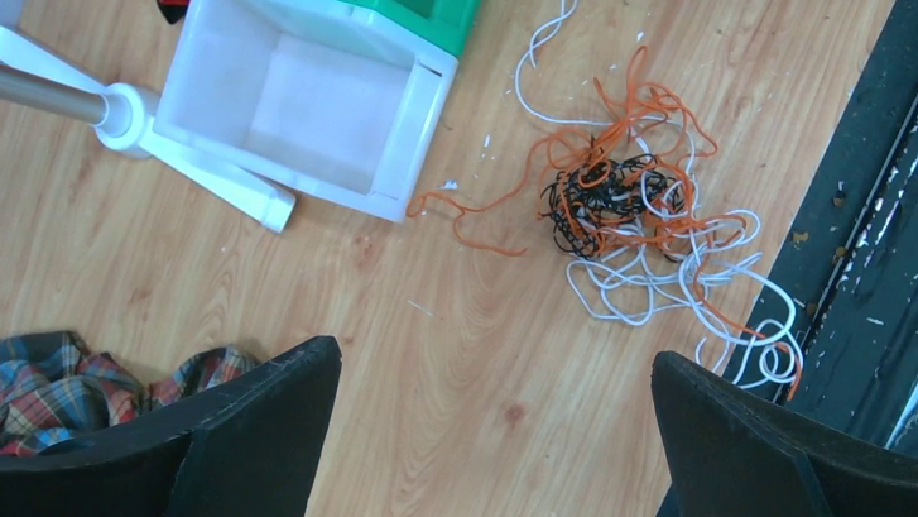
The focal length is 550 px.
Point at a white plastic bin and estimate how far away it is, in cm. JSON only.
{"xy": [306, 94], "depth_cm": 43.4}
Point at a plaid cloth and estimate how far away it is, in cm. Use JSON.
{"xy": [42, 391], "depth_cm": 43.2}
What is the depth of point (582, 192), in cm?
33.9
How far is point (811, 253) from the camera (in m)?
0.35
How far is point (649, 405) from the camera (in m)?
0.37
